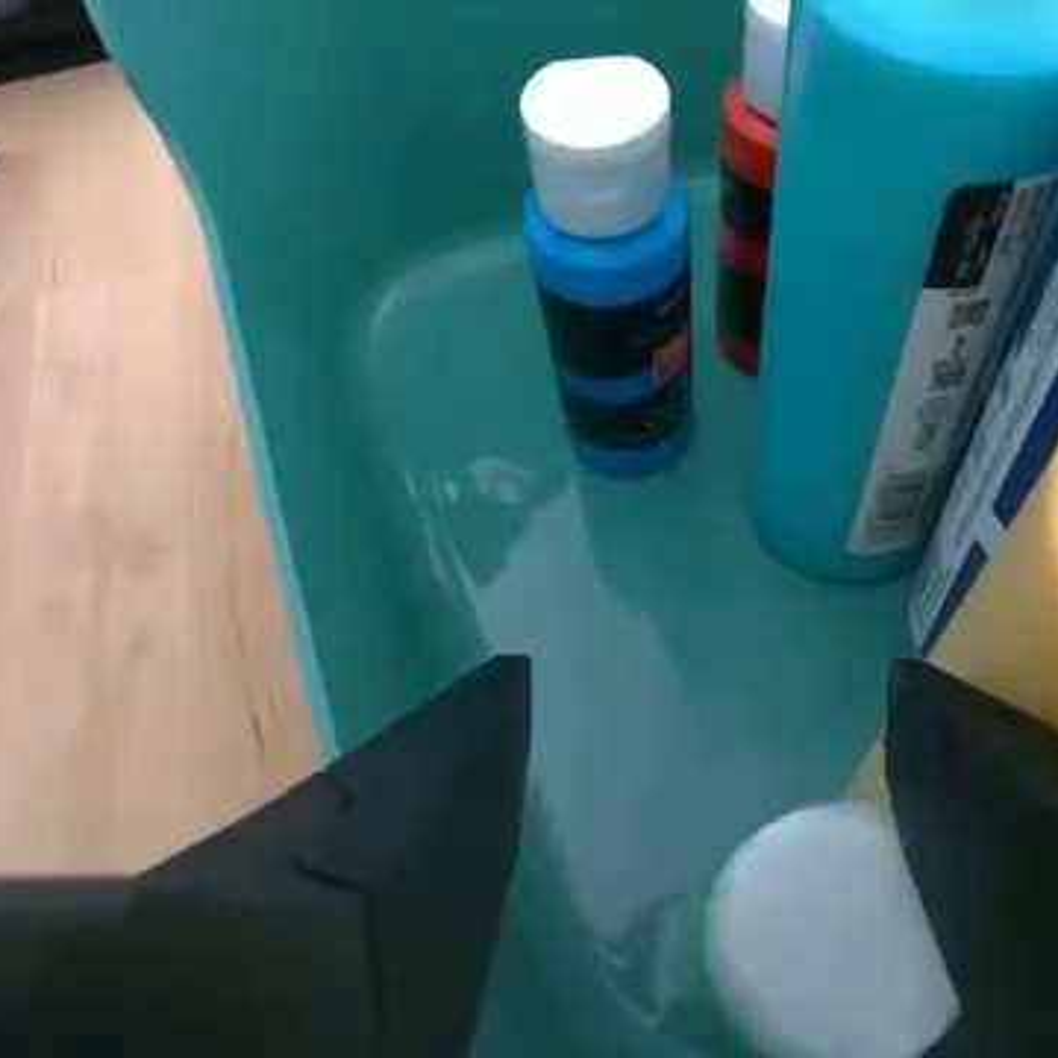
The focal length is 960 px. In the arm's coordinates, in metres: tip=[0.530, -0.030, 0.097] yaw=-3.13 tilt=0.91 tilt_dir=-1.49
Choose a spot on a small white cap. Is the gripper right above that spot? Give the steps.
Small white cap: at (818, 927)
Where the gripper would land: (729, 881)
Offset right in the picture ≈ 0.009 m
Offset up in the picture ≈ -0.024 m
Picture right, in the arm's axes = (cos(yaw), sin(yaw)) = (cos(-3.13), sin(-3.13)) = (-1.000, -0.012)
Picture up, in the arm's axes = (-sin(yaw), cos(yaw)) = (0.012, -1.000)
Move = offset right × picture right + offset up × picture up = 0.009 × (-1.000, -0.012) + (-0.024) × (0.012, -1.000) = (-0.009, 0.024) m
New position = tip + move = (0.530, -0.030) + (-0.009, 0.024) = (0.521, -0.006) m
Length of the move = √((-0.009)² + 0.024²) = 0.026 m
Lined up (within 0.02 m)? 0.026 ≥ 0.02, so no
